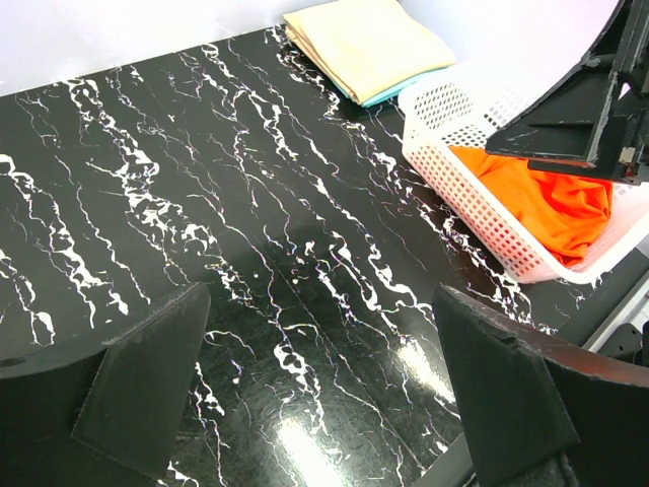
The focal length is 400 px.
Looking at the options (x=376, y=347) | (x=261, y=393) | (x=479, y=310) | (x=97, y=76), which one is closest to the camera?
(x=479, y=310)

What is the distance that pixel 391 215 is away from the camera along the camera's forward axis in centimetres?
57.4

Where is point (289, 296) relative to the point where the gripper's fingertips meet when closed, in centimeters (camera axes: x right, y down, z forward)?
(-4.3, 4.1, 33.3)

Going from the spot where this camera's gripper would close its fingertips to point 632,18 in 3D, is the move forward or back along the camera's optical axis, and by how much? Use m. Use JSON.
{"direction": "forward", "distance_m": 0.072}

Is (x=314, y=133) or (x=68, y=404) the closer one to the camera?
(x=68, y=404)

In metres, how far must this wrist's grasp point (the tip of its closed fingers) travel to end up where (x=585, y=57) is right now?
0.233

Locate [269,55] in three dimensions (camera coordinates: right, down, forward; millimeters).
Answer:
(-100, -338, 691)

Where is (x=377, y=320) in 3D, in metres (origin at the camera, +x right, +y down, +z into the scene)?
(0.064, 0.090, 0.491)

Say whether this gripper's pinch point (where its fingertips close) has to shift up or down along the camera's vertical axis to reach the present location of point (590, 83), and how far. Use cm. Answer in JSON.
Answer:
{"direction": "up", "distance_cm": 12.2}

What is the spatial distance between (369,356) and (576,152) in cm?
30.7

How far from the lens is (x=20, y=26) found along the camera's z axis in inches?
19.36

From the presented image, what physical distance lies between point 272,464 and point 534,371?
379 millimetres

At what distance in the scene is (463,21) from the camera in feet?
2.494

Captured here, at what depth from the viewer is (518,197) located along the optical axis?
602mm

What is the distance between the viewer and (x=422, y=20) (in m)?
0.826

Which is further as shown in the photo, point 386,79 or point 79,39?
point 386,79

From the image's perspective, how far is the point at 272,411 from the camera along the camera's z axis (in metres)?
0.416

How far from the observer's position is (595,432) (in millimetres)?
62

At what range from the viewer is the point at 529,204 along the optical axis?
603 mm

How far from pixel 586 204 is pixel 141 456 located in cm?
67.0

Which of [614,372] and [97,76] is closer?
[614,372]

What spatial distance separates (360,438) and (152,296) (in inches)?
10.98

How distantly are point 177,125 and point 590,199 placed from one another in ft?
2.049

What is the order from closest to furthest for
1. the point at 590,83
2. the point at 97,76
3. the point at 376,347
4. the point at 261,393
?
the point at 590,83 → the point at 261,393 → the point at 376,347 → the point at 97,76

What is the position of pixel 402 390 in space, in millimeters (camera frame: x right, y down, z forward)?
(88, 165, 455)

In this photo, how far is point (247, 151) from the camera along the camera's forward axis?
57.7 centimetres
